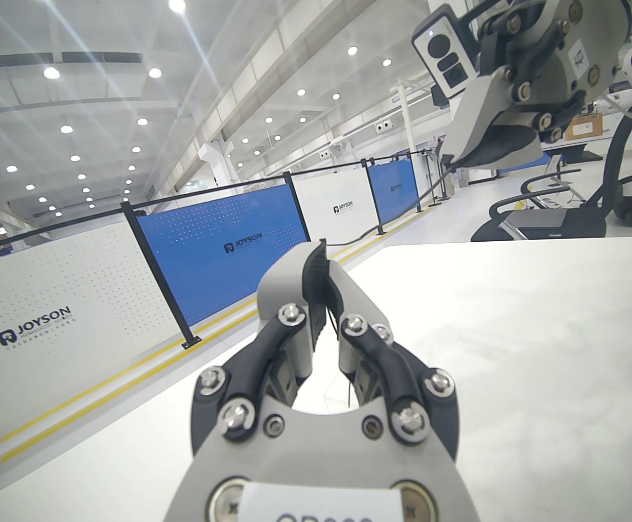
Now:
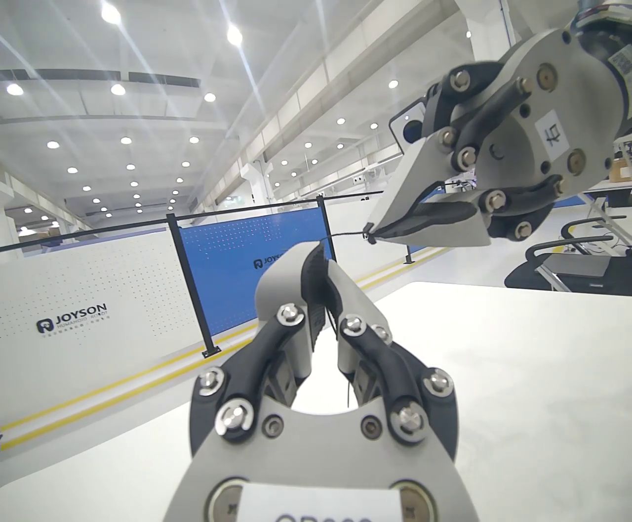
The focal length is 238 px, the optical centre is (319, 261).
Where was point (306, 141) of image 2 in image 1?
[266, 116]
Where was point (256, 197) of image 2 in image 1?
[218, 180]
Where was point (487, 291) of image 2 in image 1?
[453, 245]
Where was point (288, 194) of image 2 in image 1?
[253, 174]
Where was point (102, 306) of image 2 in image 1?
[66, 309]
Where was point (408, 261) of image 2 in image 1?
[380, 232]
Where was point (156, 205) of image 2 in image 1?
[109, 198]
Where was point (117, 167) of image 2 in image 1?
[61, 159]
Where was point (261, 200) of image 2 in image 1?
[225, 182]
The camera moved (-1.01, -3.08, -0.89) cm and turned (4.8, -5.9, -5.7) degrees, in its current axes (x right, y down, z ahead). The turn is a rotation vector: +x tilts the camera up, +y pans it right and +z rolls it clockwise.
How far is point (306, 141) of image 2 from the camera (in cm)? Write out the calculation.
In image 1: (266, 116)
Lens distortion: small
With the camera's turn undone = (266, 116) rotated by (-4.8, 5.9, 5.7) degrees = (306, 141)
Shift in x = 306 − 306 = 0 px, too small to triangulate
Depth by eye ≈ 559.2 cm
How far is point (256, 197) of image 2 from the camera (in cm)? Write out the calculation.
In image 1: (218, 180)
Lens distortion: small
With the camera's turn undone = (218, 180) rotated by (-4.8, 5.9, 5.7) degrees = (255, 196)
Shift in x = 255 − 256 = -1 px, too small to triangulate
Depth by eye ≈ 574.5 cm
